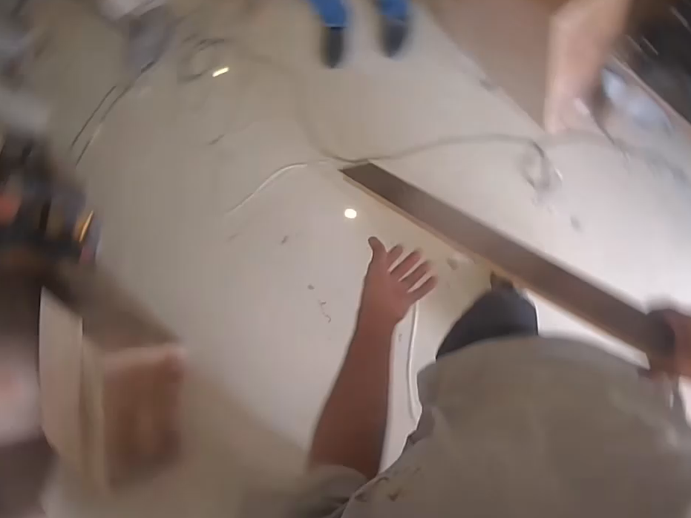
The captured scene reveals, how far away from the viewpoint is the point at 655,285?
1222mm

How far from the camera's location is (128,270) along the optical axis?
76.20 inches

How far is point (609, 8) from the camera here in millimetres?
746

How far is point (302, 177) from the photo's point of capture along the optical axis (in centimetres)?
165.3

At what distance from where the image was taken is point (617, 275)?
4.198ft

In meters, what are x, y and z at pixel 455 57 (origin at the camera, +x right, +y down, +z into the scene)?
(0.367, -0.725, 1.491)

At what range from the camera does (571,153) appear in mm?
1338

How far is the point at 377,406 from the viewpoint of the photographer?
0.536 m

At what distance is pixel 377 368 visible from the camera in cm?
57.3

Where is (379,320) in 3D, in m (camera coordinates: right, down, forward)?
(0.045, 0.084, 0.620)

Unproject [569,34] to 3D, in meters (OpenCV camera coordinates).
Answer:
(0.441, -0.469, 0.772)

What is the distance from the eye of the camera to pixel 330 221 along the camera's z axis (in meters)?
1.634
